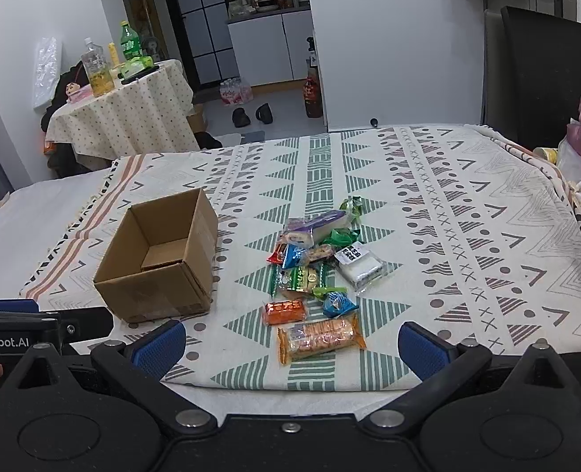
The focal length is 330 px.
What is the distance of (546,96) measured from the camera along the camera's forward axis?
61.5 cm

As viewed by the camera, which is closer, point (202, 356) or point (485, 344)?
point (485, 344)

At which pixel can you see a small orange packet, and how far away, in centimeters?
[285,311], 42.4 centimeters

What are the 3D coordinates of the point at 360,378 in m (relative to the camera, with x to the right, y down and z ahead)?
(0.080, 0.161, 0.346)

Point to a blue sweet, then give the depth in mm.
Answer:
[339, 304], 409 mm

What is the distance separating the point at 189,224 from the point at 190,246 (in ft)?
0.566

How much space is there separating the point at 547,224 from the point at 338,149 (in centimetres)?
51.4

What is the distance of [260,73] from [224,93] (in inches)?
15.28

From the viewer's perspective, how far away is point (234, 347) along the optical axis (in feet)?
1.362

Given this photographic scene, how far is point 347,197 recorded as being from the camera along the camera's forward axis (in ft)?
2.061

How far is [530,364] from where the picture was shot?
0.066 m

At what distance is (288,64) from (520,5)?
2105 mm

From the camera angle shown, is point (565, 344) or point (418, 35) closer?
point (565, 344)

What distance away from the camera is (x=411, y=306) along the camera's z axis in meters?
0.399

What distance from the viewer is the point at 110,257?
1.524 ft

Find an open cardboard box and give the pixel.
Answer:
[157, 262]

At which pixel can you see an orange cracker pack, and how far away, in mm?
(320, 338), 381 mm

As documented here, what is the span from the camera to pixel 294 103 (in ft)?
8.074

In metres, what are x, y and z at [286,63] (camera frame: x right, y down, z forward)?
(-0.031, -1.524, 2.647)

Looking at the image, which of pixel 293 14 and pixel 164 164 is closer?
pixel 164 164

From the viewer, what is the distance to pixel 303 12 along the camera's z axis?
2.315 m
